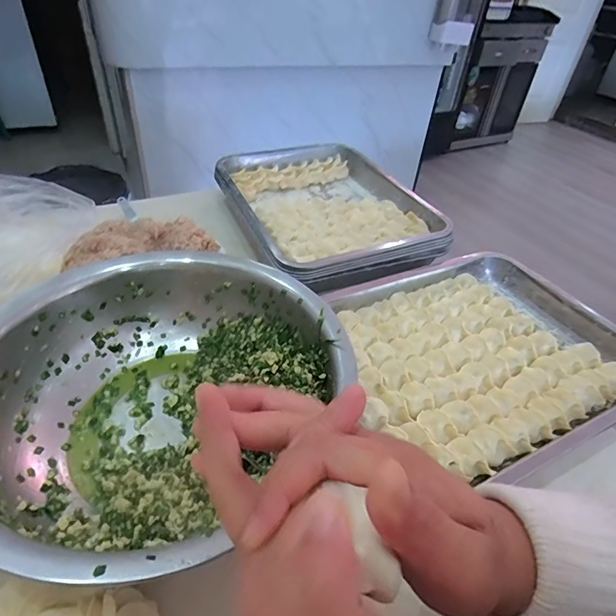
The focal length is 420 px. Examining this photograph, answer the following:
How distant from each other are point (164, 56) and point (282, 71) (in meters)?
0.47

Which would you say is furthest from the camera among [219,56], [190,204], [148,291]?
[219,56]

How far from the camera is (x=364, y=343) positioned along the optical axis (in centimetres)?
52.2

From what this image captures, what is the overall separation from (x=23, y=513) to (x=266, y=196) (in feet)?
2.00

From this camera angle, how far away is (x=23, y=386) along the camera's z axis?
41.5 cm

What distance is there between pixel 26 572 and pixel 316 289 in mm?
416

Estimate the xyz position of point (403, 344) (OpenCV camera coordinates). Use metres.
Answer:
(0.115, 0.044, 0.513)

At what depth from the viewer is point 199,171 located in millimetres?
1864

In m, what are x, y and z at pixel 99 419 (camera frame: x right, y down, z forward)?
(-0.215, 0.116, 0.439)

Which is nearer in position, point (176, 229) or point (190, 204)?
point (176, 229)

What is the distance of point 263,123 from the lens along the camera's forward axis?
1.91 m

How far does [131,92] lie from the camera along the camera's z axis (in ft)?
5.17

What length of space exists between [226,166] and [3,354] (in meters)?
0.56

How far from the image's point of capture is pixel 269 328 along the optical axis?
49.2 cm

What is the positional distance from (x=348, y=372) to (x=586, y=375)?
31.0cm

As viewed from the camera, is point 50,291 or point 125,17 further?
point 125,17

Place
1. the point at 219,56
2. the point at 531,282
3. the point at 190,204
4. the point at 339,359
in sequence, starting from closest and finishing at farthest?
the point at 339,359 → the point at 531,282 → the point at 190,204 → the point at 219,56

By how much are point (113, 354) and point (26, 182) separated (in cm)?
38.9

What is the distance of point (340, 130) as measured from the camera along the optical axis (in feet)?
6.67

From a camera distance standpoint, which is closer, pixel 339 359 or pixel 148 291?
pixel 339 359

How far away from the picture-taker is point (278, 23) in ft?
5.19

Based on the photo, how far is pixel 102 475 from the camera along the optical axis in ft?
1.28

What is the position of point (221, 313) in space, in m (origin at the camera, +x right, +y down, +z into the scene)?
(-0.108, 0.007, 0.526)
